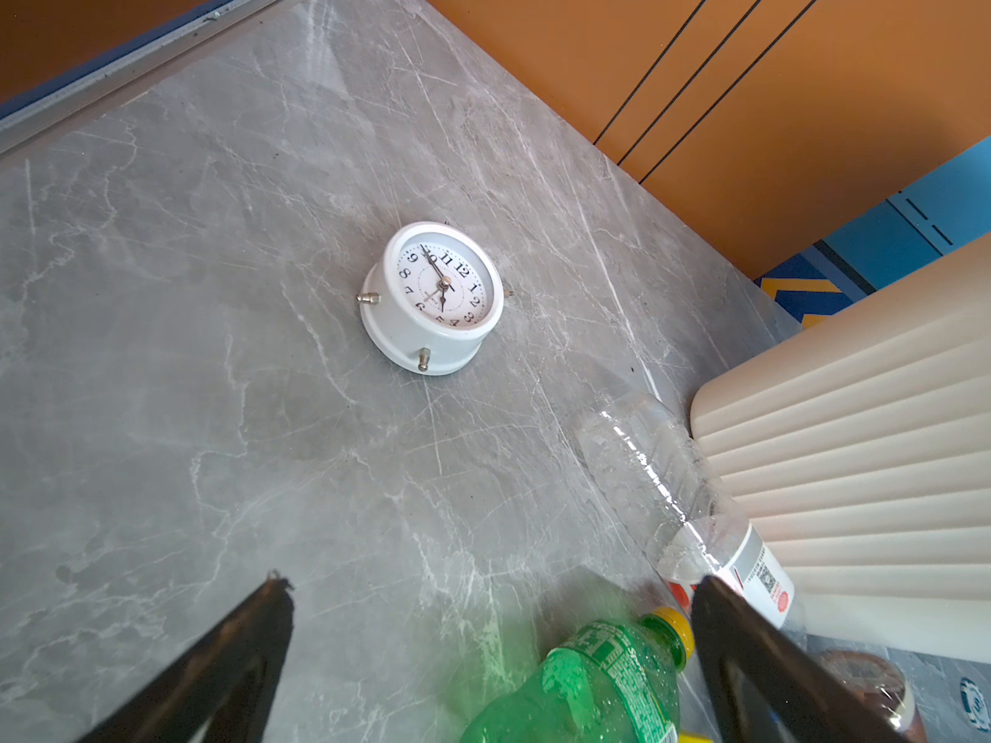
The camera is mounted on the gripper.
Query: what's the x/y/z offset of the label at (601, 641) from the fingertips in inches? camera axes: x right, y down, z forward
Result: [2.3, 3.4, 5.0]
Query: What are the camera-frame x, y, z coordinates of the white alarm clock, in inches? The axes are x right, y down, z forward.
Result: [-1.5, -1.6, 10.2]
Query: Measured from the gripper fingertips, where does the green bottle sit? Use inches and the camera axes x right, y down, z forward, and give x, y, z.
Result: [2.0, 3.7, 4.1]
